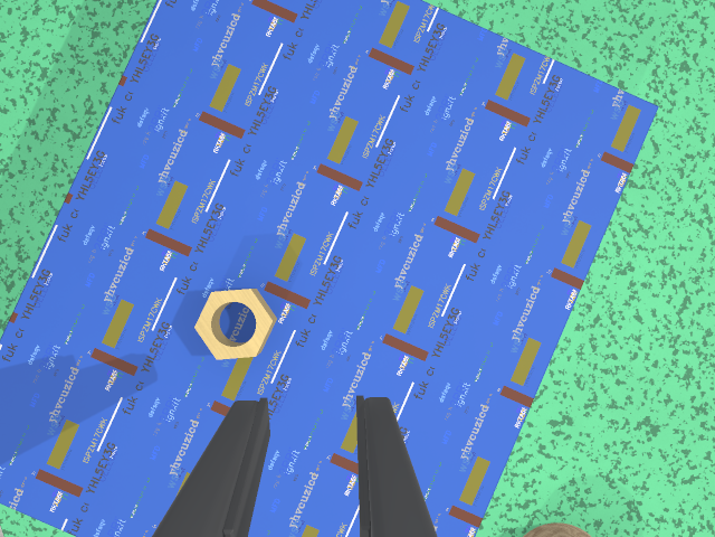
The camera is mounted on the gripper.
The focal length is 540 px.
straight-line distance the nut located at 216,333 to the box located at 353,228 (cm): 6.8
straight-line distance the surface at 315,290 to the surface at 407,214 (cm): 4.8
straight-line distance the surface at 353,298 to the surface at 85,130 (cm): 20.4
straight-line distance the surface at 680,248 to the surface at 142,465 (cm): 30.8
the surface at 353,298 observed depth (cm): 22.0
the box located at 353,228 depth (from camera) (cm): 22.1
